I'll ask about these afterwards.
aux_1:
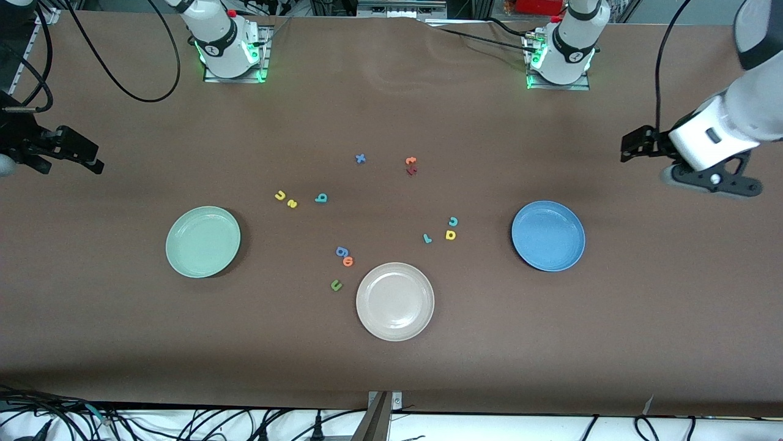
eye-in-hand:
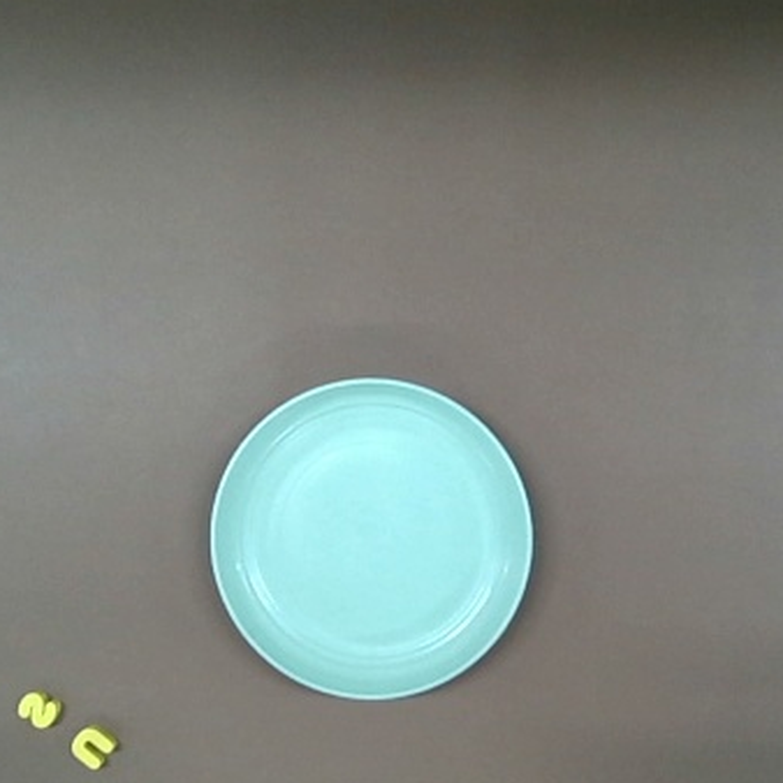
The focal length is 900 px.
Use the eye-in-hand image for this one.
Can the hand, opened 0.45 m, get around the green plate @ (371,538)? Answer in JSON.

{"result": true}

